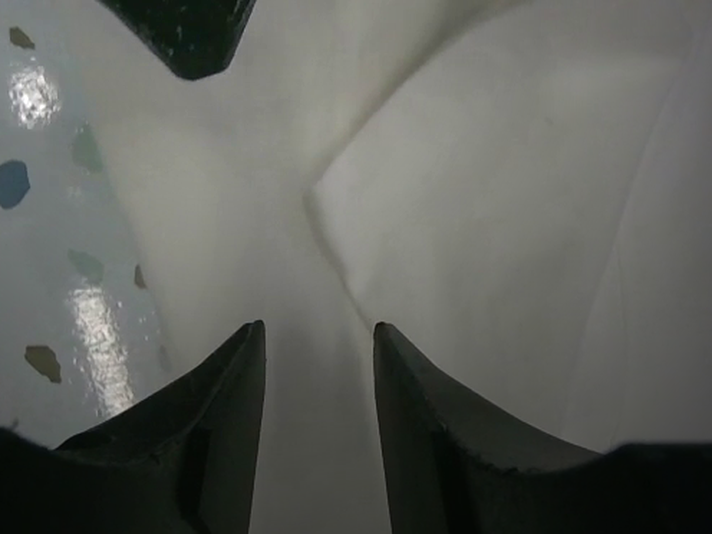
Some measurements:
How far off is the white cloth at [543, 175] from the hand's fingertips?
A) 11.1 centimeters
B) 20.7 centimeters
A
